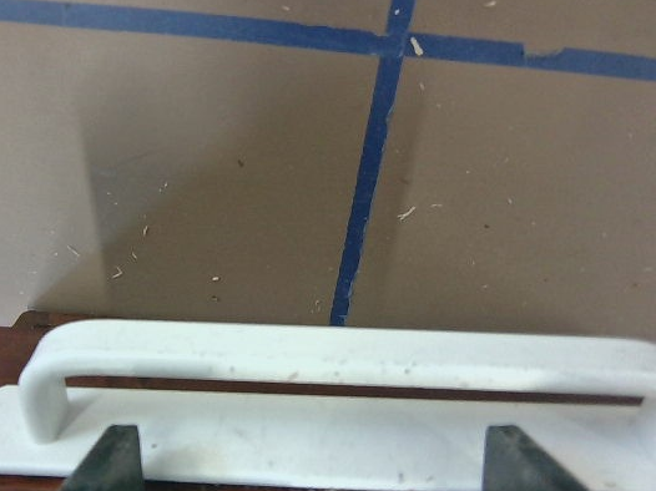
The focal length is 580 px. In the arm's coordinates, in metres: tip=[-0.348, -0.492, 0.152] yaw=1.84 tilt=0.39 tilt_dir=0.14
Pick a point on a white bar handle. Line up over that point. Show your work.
White bar handle: at (332, 358)
Going straight down, the gripper lands at: (312, 185)
Gap right in the image ~ 0.005 m
Gap up in the image ~ 0.025 m, after correcting for the viewing angle (in raw pixels, the point is below the landing spot)
Image right, in the arm's axes = (cos(yaw), sin(yaw)) = (cos(1.84), sin(1.84)) = (-0.266, 0.964)
Image up, in the arm's axes = (-sin(yaw), cos(yaw)) = (-0.964, -0.266)
Move = gap right * image right + gap up * image up = 0.005 * (-0.266, 0.964) + 0.025 * (-0.964, -0.266) = (-0.025, -0.002) m
Goal = tip + move = (-0.348, -0.492) + (-0.025, -0.002) = (-0.373, -0.494) m
Length of the move = sqrt((-0.025)**2 + (-0.002)**2) = 0.025 m
Lined up already (within 0.02 m)? 0.025 >= 0.02, so no
